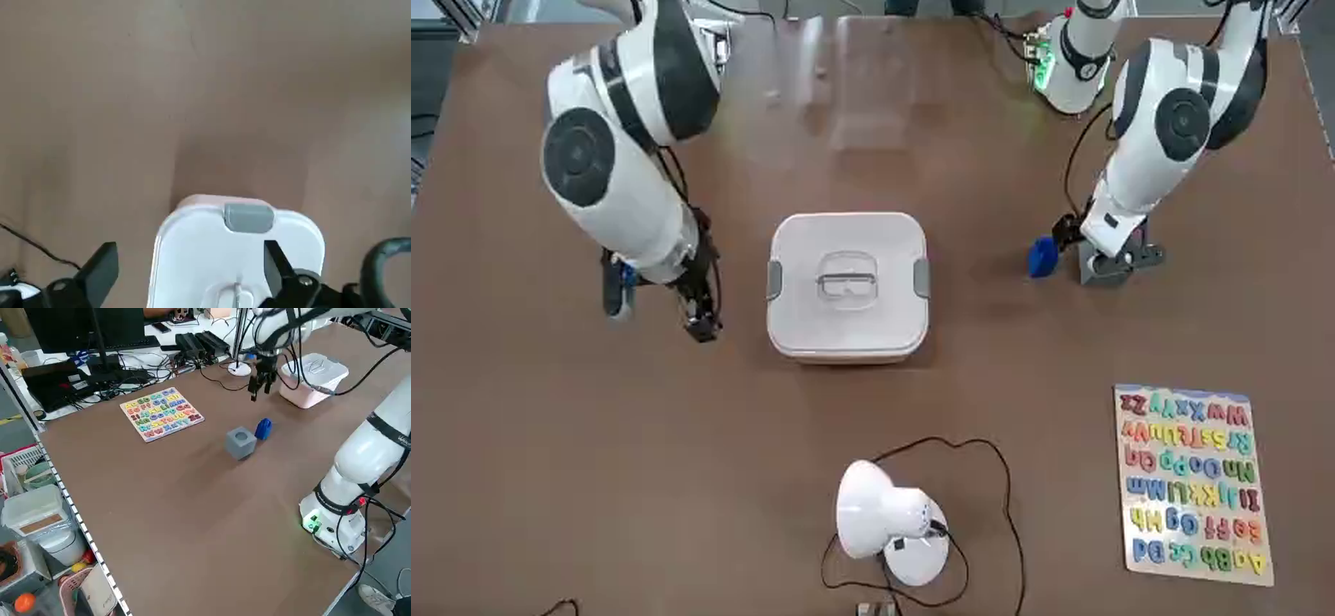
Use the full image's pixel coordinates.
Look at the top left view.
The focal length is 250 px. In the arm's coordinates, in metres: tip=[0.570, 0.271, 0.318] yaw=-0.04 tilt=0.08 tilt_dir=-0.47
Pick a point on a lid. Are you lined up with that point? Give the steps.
Lid: pixel (205, 257)
Spot straight below the gripper: (189, 160)
Error right in the picture: about 0.017 m
Error up in the picture: about -0.102 m
Picture right, in the arm's axes = (cos(yaw), sin(yaw)) = (cos(-0.04), sin(-0.04)) = (0.999, -0.040)
Picture up, in the arm's axes = (-sin(yaw), cos(yaw)) = (0.040, 0.999)
Move = error right * picture right + error up * picture up = 0.017 * (0.999, -0.040) + (-0.102) * (0.040, 0.999) = (0.013, -0.103) m
Goal = tip + move = (0.570, 0.271) + (0.013, -0.103) = (0.583, 0.168) m
Length of the move = sqrt(0.013^2 + (-0.103)^2) = 0.104 m
Lined up (within 0.02 m)? 0.104 >= 0.02, so no
